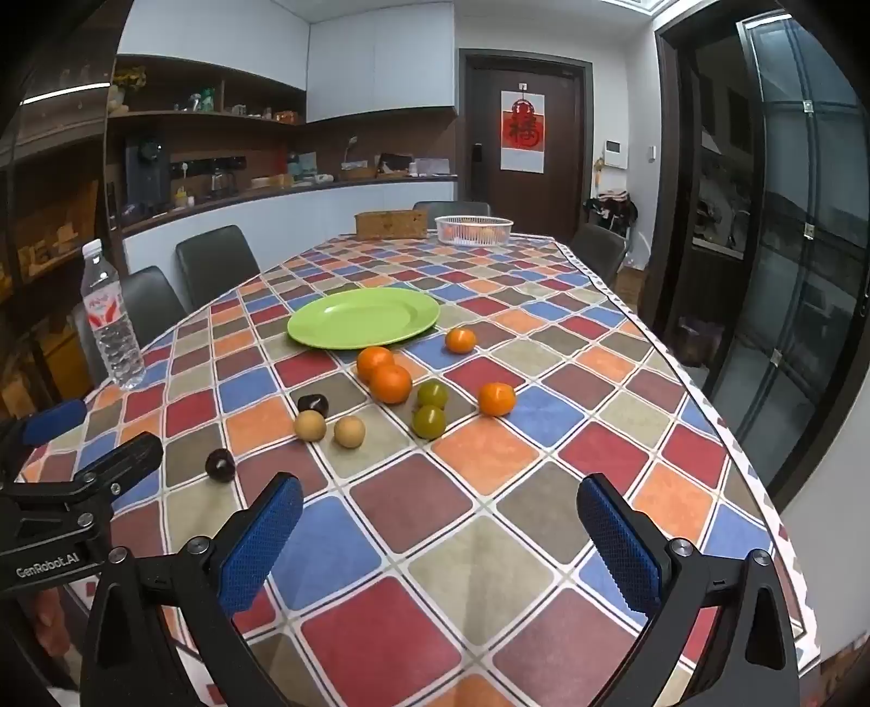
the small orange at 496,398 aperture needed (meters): 0.03
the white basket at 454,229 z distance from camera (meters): 0.97
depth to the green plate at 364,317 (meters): 0.49
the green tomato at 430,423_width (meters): 0.03
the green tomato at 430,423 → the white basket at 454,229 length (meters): 0.86
